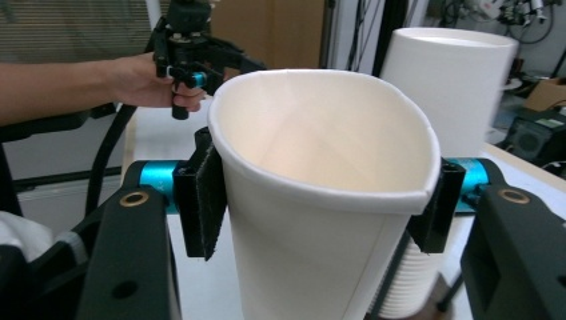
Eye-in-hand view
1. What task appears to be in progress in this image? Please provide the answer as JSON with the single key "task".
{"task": "gripping a white cup near a stack of white cups"}
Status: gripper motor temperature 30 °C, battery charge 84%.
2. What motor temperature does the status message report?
30 °C
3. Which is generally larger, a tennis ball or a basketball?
A basketball is generally larger than a tennis ball.
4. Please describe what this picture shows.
A black gripper with bright blue parts holds an empty white cup in front of a stack of similar cups, while a person's hand grips a dark device in the background.
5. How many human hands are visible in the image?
One human hand is visible.
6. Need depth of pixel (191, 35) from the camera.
about 36.4 centimeters
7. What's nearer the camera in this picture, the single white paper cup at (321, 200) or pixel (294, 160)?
the single white paper cup at (321, 200)
